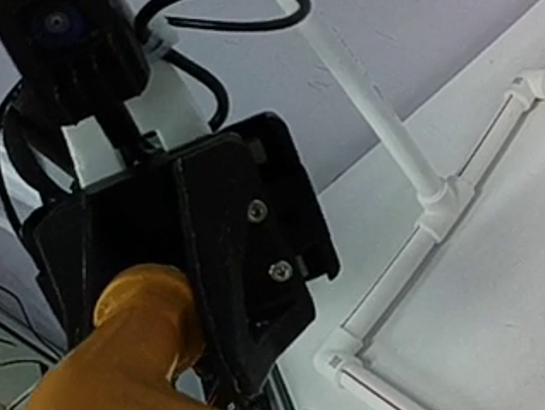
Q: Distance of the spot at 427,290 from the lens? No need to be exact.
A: Depth: 57 centimetres.
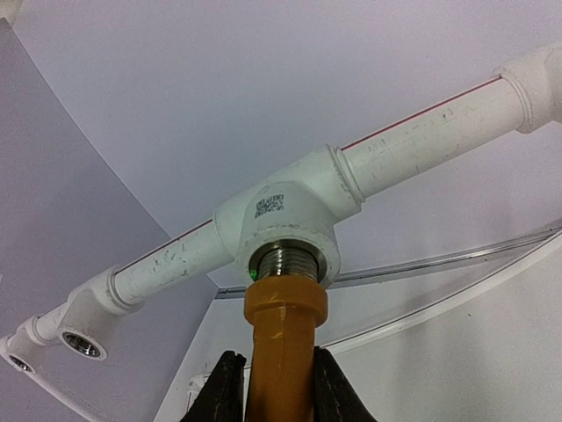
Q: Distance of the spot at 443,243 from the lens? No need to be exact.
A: Depth: 51 centimetres.
